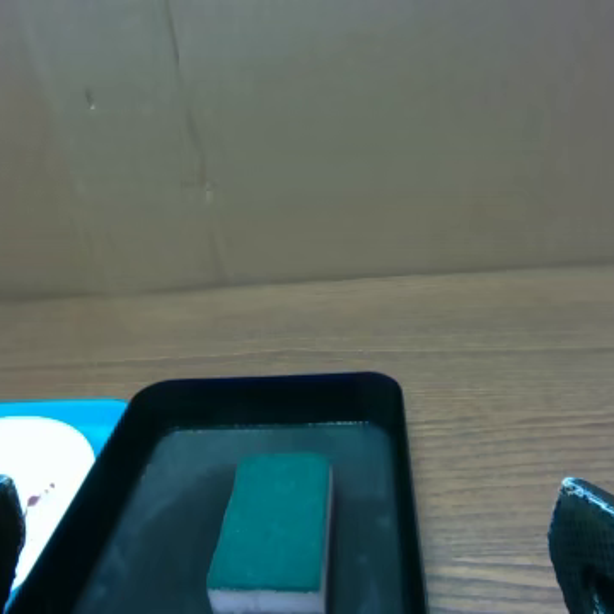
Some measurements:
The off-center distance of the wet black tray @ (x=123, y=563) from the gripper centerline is 9.2 centimetres to the left.
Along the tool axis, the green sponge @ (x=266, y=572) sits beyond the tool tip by 11.3 centimetres.
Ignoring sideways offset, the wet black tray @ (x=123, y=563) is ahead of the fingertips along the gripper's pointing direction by 15.1 centimetres.
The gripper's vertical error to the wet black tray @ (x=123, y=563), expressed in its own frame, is 19.2 centimetres down.
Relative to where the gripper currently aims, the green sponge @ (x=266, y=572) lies 0.8 centimetres to the left and 15.2 centimetres down.
